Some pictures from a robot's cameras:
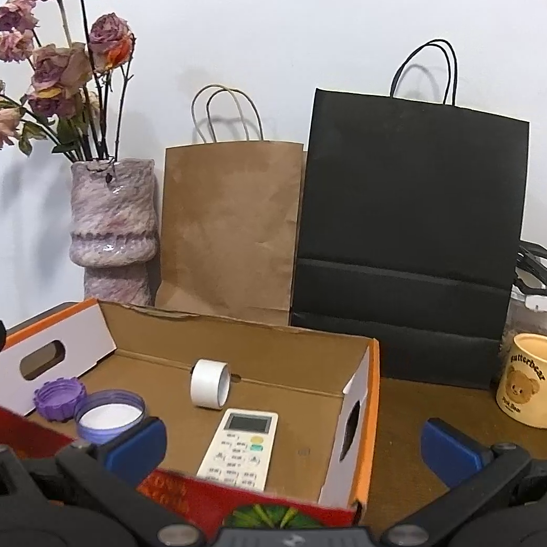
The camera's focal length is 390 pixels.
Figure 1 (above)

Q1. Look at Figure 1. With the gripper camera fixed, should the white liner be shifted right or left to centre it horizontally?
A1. Right

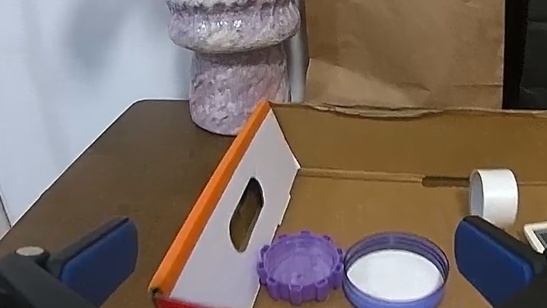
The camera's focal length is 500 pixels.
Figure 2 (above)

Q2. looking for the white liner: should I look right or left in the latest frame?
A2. Right

